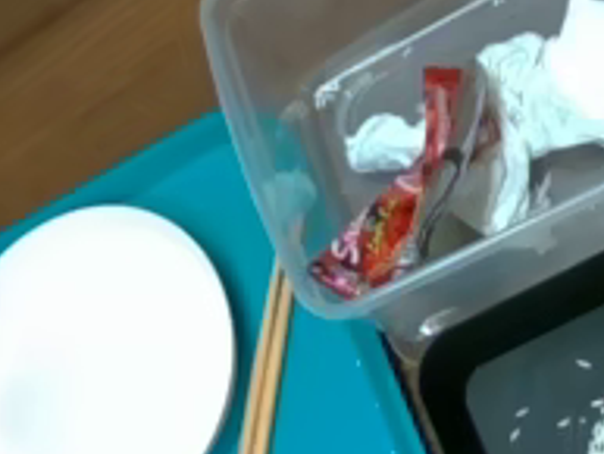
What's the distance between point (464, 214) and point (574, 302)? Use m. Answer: 0.067m
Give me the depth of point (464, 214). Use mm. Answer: 484mm
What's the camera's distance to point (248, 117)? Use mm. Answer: 488mm
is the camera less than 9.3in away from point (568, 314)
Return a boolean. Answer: False
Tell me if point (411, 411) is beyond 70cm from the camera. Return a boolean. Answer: False
